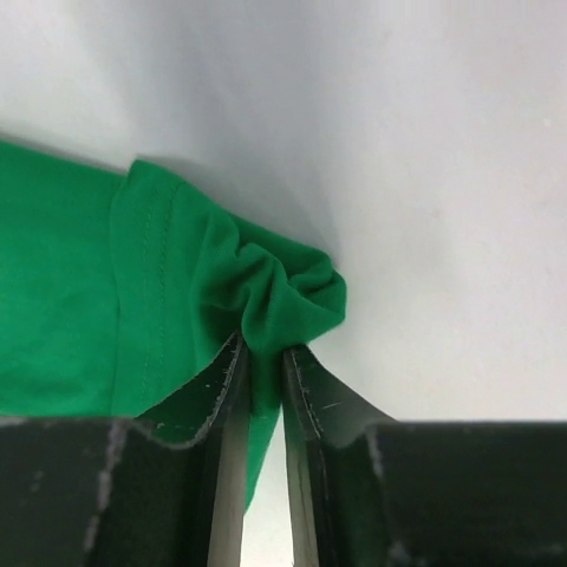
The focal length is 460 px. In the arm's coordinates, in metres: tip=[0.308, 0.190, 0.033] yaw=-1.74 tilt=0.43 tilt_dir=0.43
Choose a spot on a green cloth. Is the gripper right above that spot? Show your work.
Green cloth: at (58, 286)
Going straight down, the gripper lands at: (266, 338)
Offset right in the image ≈ -0.083 m
Offset up in the image ≈ 0.003 m
Image right, in the arm's axes = (cos(yaw), sin(yaw)) = (cos(-1.74), sin(-1.74)) = (-0.168, -0.986)
Image up, in the arm's axes = (-sin(yaw), cos(yaw)) = (0.986, -0.168)
Move = offset right × image right + offset up × image up = -0.083 × (-0.168, -0.986) + 0.003 × (0.986, -0.168) = (0.017, 0.081) m
New position = tip + move = (0.308, 0.190) + (0.017, 0.081) = (0.325, 0.271) m
Distance to move = √(0.017² + 0.081²) = 0.083 m
Lined up (within 0.02 m)? 0.083 ≥ 0.02, so no
